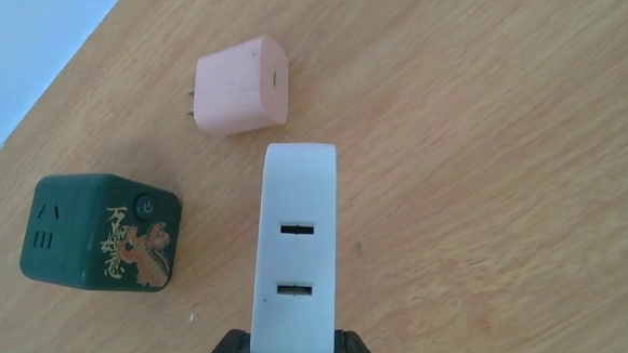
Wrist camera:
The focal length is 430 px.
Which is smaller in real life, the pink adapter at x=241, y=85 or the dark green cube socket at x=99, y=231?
the pink adapter
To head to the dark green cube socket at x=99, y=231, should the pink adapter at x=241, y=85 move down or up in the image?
down
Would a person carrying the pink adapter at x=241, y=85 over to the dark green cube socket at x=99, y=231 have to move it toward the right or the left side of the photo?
left
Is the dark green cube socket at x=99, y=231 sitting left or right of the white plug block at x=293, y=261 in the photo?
left
